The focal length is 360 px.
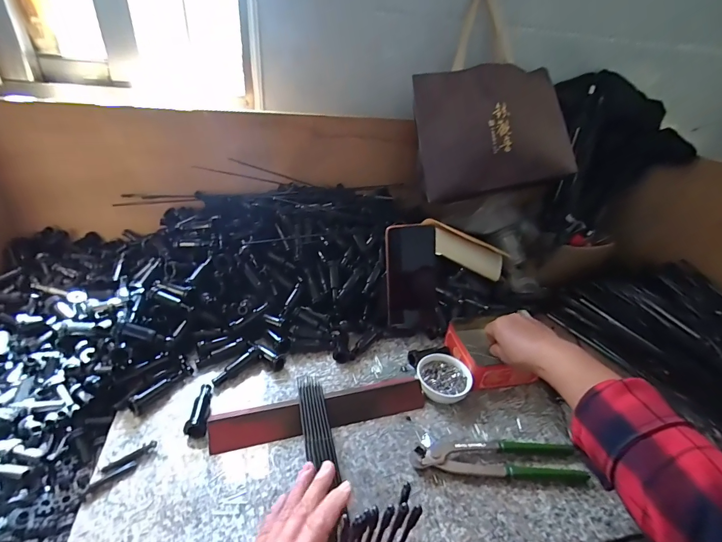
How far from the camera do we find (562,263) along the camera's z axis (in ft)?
2.41

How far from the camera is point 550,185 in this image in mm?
751

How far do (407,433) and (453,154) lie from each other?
44.0 cm

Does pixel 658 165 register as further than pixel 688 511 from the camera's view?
Yes

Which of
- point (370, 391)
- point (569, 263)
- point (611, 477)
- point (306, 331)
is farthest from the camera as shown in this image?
point (569, 263)

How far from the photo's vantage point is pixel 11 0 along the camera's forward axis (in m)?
0.60

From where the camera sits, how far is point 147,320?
492 mm

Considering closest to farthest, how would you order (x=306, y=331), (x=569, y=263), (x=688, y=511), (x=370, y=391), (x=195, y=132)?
(x=688, y=511) → (x=370, y=391) → (x=306, y=331) → (x=195, y=132) → (x=569, y=263)

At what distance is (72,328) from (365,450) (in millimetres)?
406

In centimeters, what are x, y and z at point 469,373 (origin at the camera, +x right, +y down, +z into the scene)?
(15.0, 14.0, 49.9)

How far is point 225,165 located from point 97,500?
50.7 centimetres

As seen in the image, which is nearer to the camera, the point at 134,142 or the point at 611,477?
the point at 611,477

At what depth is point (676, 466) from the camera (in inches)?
11.18

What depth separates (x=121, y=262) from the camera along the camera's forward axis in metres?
0.58

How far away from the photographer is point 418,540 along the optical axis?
1.148 ft

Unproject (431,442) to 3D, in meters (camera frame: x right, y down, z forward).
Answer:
(0.084, 0.207, 0.437)

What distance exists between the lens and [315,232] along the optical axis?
63.7 centimetres

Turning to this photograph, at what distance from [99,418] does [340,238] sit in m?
0.41

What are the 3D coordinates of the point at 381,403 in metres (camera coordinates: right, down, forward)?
(0.026, 0.174, 0.476)

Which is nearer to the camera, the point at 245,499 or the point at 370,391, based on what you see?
the point at 245,499

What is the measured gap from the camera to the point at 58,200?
64.6 cm

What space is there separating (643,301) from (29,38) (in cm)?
120.1

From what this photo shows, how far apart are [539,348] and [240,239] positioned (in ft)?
1.57
